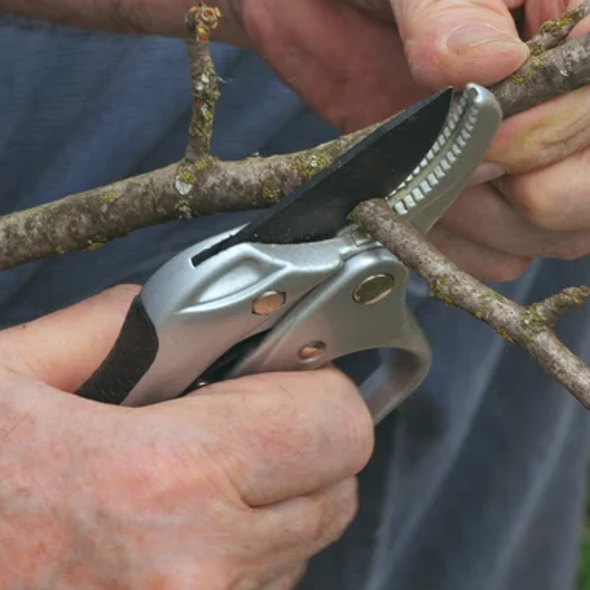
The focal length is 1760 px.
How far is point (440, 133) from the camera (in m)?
0.488
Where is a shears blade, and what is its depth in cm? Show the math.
Pixel: (348, 181)
Edge pixels: (196, 264), (450, 107)
Size in pixels = √((450 - 196)² + (264 - 107)²) = 299 px
Real size ≈ 8.2 cm
Depth = focal length · real size / size in pixels = 1760 · 8.2 / 299 = 48.3 cm
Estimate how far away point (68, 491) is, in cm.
48.8
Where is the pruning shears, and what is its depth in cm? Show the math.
Pixel: (306, 272)
Edge pixels: (105, 402), (501, 118)
Size in pixels = √((501 - 105)² + (402 - 118)²) = 487 px
Real size ≈ 13.6 cm
Depth = focal length · real size / size in pixels = 1760 · 13.6 / 487 = 49.1 cm
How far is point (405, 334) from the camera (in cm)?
53.6
